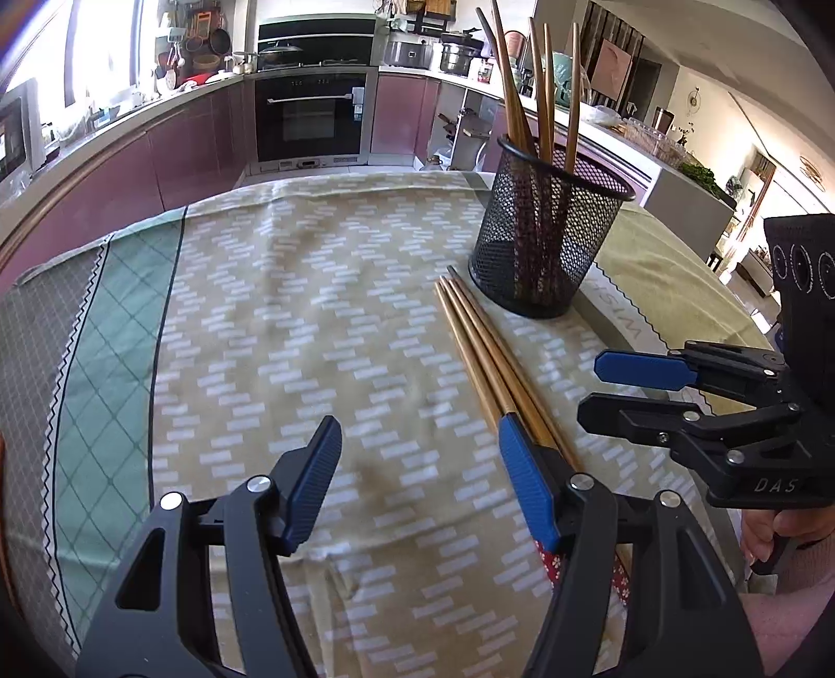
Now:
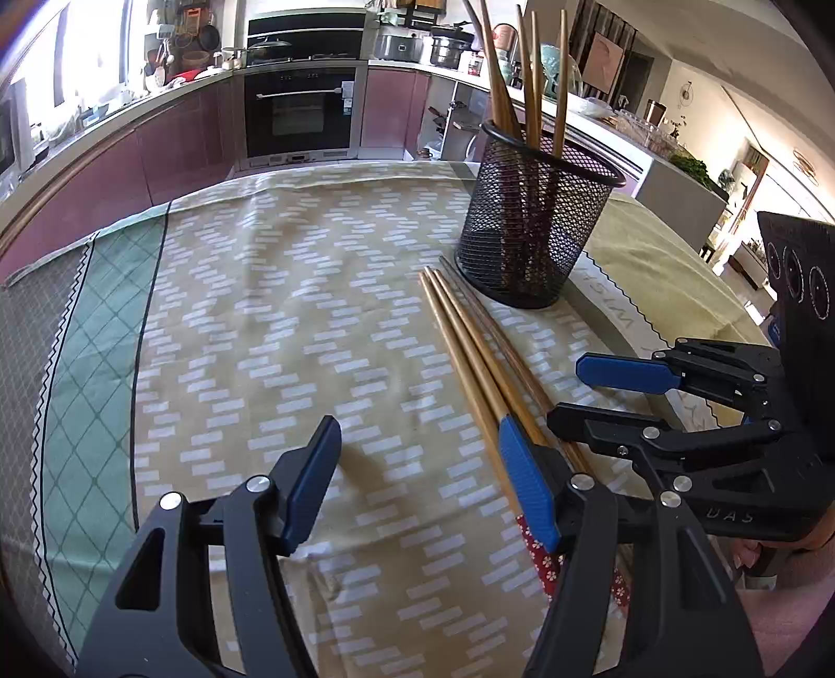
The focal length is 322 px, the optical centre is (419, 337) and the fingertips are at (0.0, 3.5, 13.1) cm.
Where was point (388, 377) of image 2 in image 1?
[406, 384]
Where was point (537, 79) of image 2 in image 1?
[549, 93]
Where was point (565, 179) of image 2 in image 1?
[577, 193]
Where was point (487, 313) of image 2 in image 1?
[500, 322]
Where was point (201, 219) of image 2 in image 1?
[218, 224]
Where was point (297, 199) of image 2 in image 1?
[314, 207]
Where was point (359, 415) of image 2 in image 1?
[379, 421]
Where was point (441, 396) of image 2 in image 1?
[456, 403]
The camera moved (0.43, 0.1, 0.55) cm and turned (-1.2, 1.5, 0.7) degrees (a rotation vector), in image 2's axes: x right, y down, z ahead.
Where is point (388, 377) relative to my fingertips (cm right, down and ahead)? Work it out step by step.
Match in image 1: (406, 384)
Lens distortion: small
Corrected for the turn = (406, 384) rotated by (1.2, -1.5, -0.7) degrees = (398, 377)
Shift in x = 398 − 388 = 10 px
Pixels from centre = 398 − 419 = -21 px
Depth = (focal length × move right − pixels from centre × move ahead) / shift = (322 × 0.43 − (-21) × 0.55) / 10 = (138.46 − (-11.55)) / 10 = 150.01 / 10 = 15.0 cm
Right of the camera = (x − centre x) × depth / focal length = (388 − 419) × 15.0 / 322 = -1.4 cm
Down from the camera = (y − centre y) × depth / focal length = (377 − 337) × 15.0 / 322 = 1.9 cm
From the fingertips = (right, down, depth) − fingertips = (-1.4, 1.9, 15.0) − (0.0, 3.5, 13.1) = (-1.4, -1.6, 1.9) cm
Is that point where the fingertips would close? no
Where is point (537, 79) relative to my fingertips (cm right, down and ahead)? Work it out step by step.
Match in image 1: (549, 93)
Lens distortion: too large to triangulate
Depth ≈ 15.4 cm
Right of the camera ≈ 8.0 cm
Down from the camera ≈ -17.5 cm
From the fingertips = (right, down, depth) − fingertips = (8.0, -17.5, 15.4) − (0.0, 3.5, 13.1) = (8.0, -21.0, 2.3) cm
Is that point where the fingertips would close? no
